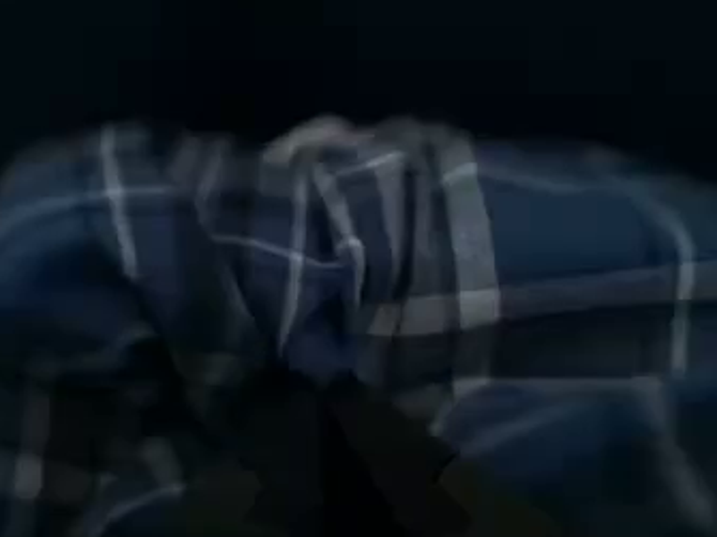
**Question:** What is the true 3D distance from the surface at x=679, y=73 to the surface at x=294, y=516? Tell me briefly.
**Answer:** Between the surface at x=679, y=73 and the surface at x=294, y=516, the distance is 19.5 cm.

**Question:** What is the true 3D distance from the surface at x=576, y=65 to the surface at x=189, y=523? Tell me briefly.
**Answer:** Between the surface at x=576, y=65 and the surface at x=189, y=523, the distance is 20.2 cm.

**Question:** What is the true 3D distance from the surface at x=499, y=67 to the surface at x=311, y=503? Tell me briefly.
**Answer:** Between the surface at x=499, y=67 and the surface at x=311, y=503, the distance is 19.8 cm.

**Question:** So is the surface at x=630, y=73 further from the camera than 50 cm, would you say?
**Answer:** nope

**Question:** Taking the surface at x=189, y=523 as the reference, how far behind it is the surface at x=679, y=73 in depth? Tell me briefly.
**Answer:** With the surface at x=189, y=523 set to zero depth, the surface at x=679, y=73 sits at 15.4 cm.

